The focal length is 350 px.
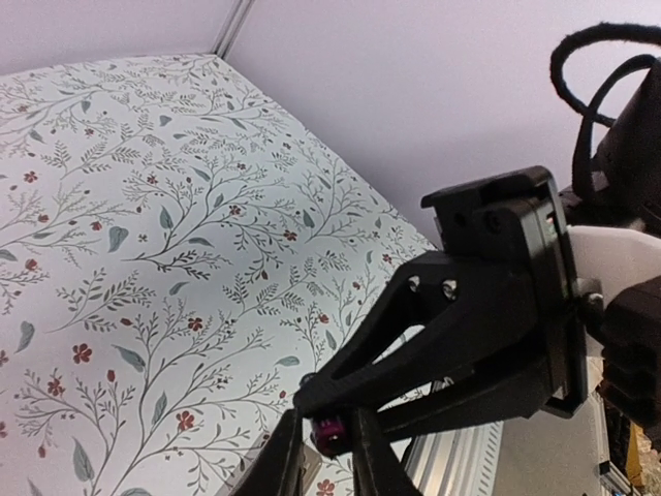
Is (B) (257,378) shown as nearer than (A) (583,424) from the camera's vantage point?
Yes

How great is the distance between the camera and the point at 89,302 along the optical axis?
24.5 cm

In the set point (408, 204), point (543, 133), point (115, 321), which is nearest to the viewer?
point (115, 321)

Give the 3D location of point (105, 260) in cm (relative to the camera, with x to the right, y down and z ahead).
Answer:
(-20.1, 1.6, 27.7)

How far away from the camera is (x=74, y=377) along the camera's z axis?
203 mm

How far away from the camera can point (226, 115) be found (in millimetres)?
538

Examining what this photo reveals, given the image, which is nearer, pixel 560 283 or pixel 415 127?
pixel 560 283

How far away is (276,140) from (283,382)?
1.327 feet

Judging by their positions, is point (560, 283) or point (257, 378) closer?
point (560, 283)

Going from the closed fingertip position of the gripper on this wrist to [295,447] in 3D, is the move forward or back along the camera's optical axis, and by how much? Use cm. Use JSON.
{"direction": "back", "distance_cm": 2.1}

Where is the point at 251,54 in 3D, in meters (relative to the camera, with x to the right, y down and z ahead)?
(-0.170, -0.423, 0.701)

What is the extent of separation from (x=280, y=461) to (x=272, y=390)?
24.5cm

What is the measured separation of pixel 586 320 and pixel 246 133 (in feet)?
1.73

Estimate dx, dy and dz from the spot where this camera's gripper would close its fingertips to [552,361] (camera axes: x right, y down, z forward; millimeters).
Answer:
(75, -12, 3)

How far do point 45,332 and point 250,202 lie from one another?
0.935 feet

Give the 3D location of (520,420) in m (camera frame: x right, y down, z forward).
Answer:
(0.299, 0.275, 0.446)

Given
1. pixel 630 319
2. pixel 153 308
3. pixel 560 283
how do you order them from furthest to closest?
pixel 153 308
pixel 560 283
pixel 630 319

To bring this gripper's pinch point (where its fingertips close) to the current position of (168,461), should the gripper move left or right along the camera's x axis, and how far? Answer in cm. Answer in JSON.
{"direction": "left", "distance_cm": 11.6}

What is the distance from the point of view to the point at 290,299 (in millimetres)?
373

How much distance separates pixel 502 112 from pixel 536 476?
0.60 meters

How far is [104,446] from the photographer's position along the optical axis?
185 millimetres

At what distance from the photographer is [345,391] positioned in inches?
3.79

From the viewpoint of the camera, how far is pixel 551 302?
0.10m

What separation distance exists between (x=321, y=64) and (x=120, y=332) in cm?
60.6

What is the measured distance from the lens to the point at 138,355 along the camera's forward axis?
0.24 meters

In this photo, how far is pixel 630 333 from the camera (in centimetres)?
6.2

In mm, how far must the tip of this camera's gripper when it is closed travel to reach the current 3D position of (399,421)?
22
